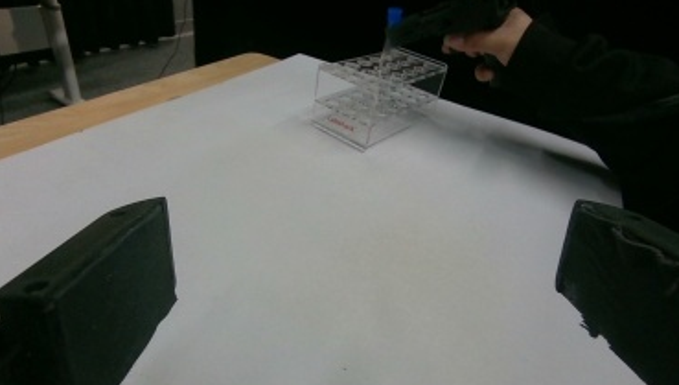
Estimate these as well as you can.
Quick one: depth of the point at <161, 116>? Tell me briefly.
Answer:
43.5 centimetres, roughly.
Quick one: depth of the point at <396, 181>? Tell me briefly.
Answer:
40.3 centimetres, roughly.
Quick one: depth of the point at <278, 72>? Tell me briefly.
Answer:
60.0 centimetres, roughly.
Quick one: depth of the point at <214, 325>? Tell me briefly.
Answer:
23.6 centimetres, roughly.
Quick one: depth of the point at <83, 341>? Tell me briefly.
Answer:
5.9 centimetres, roughly.
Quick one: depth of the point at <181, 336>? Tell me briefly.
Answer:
22.7 centimetres, roughly.
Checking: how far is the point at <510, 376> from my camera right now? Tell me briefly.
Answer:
Approximately 24.1 centimetres.
